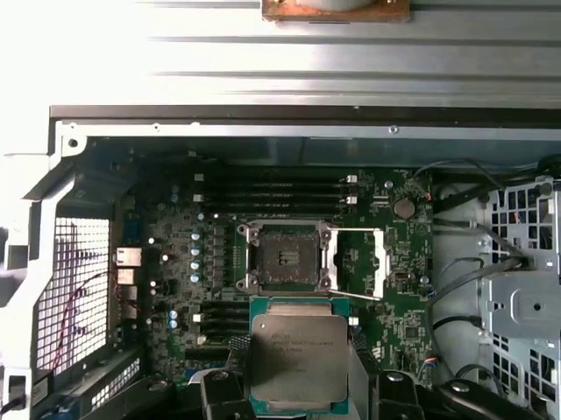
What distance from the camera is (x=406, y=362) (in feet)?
1.117

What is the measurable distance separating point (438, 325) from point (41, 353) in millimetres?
334

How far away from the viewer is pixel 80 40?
0.382 meters

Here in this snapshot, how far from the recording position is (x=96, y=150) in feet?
0.765

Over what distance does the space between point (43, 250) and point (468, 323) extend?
0.378 meters

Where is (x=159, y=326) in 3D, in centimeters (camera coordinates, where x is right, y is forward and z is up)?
(-11.9, 34.5, -11.3)

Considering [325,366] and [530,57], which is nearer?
[325,366]

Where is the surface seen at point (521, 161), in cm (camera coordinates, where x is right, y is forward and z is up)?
(22.4, 31.7, 4.8)

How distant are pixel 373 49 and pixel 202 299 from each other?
1.052 feet

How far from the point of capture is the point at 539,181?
0.287 m

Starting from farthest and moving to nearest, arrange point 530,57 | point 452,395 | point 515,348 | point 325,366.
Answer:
point 530,57
point 515,348
point 325,366
point 452,395

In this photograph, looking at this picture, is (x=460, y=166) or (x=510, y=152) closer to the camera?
(x=510, y=152)

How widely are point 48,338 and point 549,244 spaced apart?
0.372 metres

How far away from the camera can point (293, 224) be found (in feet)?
1.136

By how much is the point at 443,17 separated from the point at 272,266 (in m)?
0.327

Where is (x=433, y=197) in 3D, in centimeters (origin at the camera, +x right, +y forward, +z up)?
(16.1, 36.0, 1.7)

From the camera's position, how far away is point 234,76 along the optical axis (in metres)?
0.377

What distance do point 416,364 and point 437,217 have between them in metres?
0.150

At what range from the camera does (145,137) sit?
8.30 inches

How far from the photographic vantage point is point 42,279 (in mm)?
211

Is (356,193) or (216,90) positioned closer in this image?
(356,193)

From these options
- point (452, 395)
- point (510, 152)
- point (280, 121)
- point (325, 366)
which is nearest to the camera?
point (452, 395)

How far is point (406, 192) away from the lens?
1.142 feet
